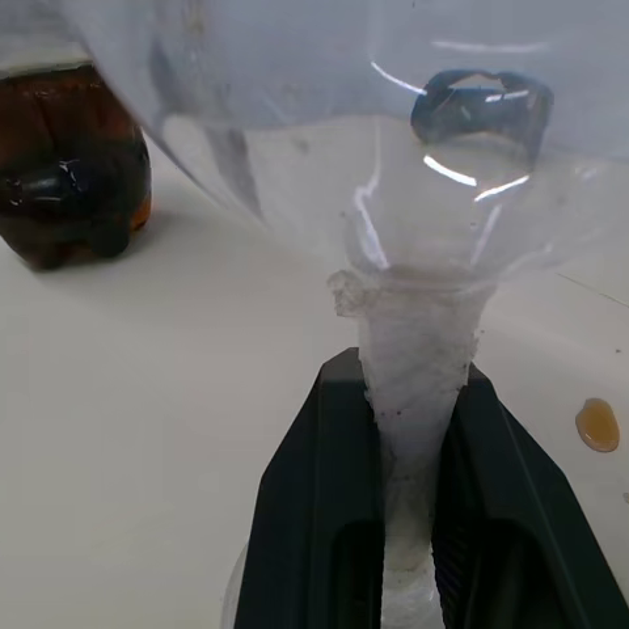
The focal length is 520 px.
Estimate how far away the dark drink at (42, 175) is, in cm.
19.0
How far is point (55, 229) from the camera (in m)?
0.19
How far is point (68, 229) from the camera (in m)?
0.19
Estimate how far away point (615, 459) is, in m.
0.14
